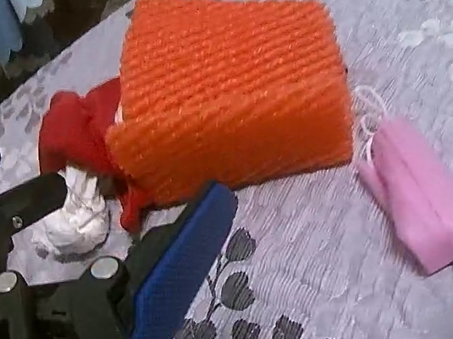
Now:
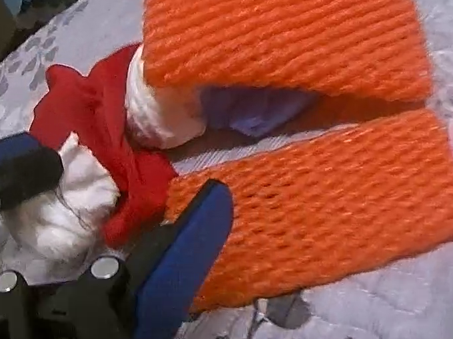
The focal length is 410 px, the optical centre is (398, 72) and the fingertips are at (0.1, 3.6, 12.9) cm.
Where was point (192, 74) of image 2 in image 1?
[158, 116]
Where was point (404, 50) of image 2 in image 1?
[328, 89]
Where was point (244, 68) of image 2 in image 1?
[197, 110]
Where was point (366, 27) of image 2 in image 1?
[295, 71]
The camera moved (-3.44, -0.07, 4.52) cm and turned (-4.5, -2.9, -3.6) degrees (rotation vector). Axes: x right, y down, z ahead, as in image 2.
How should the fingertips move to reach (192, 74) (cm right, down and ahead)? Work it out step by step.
In image 1: (158, 116)
Lens distortion: too large to triangulate
Depth by eye ≈ 15.4 cm
Right of the camera ≈ -8.5 cm
Down from the camera ≈ 0.1 cm
Offset = (right, down, depth) - fingertips = (-8.5, 0.1, 15.4) - (0.1, 3.6, 12.9) = (-8.6, -3.5, 2.5) cm
Is that point where the fingertips would close? no
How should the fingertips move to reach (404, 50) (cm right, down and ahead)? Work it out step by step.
In image 1: (328, 89)
Lens distortion: small
Corrected for the turn = (328, 89) rotated by (4.5, 2.9, 3.6) degrees = (349, 53)
Shift in x = 349 - 404 = -55 px
Pixels from centre = 349 - 398 = -49 px
Depth = (focal length * move right - pixels from centre * move ahead) / shift = (410 * (-3.44) - (-49) * 4.52) / (-55) = (-1410.4 - (-221.48)) / (-55) = -1188.92 / (-55) = 21.6 cm
Right of the camera = (x - centre x) * depth / focal length = (404 - 398) * 21.6 / 410 = 0.3 cm
Down from the camera = (y - centre y) * depth / focal length = (50 - 72) * 21.6 / 410 = -1.2 cm
Offset = (right, down, depth) - fingertips = (0.3, -1.2, 21.6) - (0.1, 3.6, 12.9) = (0.2, -4.8, 8.7) cm
Is that point where the fingertips would close? no
